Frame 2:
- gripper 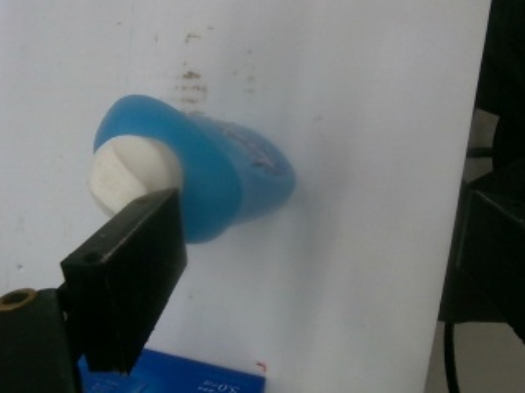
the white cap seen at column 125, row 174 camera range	0.13 meters.
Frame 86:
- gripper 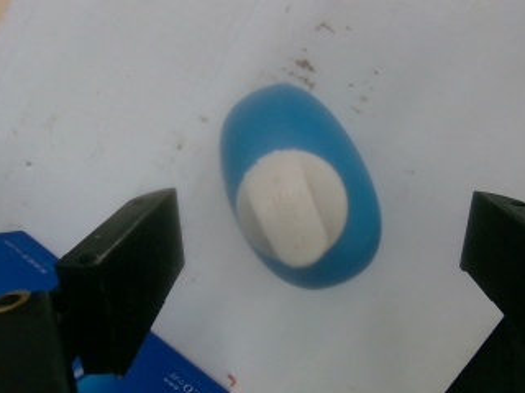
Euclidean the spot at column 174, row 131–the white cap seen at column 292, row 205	0.24 meters.
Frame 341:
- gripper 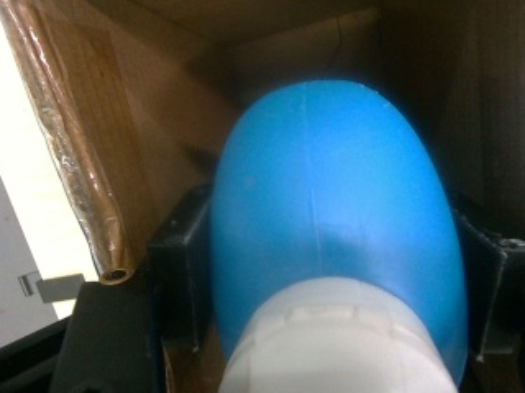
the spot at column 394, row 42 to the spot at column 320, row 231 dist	0.16 meters.
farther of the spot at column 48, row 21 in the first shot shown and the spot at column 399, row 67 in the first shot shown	The spot at column 48, row 21 in the first shot shown.
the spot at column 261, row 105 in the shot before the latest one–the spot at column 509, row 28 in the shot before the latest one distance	0.24 meters.
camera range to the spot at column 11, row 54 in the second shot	0.34 meters.
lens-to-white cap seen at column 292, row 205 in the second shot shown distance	0.10 meters.
